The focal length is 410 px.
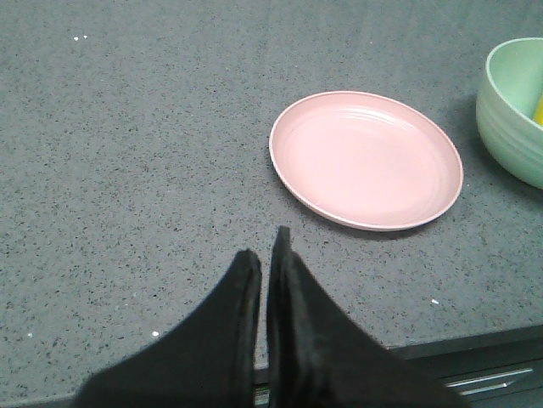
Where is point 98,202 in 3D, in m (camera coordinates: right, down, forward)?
(-0.161, 0.016, 0.389)

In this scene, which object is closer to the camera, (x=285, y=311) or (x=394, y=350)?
(x=285, y=311)

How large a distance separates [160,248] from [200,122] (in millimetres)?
170

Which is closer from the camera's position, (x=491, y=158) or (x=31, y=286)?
(x=31, y=286)

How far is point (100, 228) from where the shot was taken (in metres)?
0.371

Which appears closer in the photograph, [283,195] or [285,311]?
[285,311]

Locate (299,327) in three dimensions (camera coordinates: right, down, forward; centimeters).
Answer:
(0.5, 2.7, 8.0)

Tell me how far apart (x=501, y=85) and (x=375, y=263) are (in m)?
0.276

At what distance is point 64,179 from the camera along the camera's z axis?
1.326ft

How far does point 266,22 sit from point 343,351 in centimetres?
63.2

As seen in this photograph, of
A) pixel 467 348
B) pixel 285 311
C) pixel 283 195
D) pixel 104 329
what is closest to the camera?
pixel 285 311

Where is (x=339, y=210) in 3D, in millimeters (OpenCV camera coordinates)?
(65, 24, 398)

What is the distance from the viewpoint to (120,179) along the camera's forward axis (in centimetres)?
41.0

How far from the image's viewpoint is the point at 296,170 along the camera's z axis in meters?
0.428

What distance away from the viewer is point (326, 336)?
0.075 m

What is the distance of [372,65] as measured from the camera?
1.913 feet

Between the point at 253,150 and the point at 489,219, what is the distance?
9.78 inches

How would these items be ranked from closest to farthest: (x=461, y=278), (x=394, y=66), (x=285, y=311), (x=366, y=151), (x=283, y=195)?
(x=285, y=311), (x=461, y=278), (x=283, y=195), (x=366, y=151), (x=394, y=66)

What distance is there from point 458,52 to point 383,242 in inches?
15.28

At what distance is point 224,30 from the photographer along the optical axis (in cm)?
61.3

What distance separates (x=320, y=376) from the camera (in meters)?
0.065

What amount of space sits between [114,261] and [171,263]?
1.87 inches

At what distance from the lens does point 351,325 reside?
0.262ft
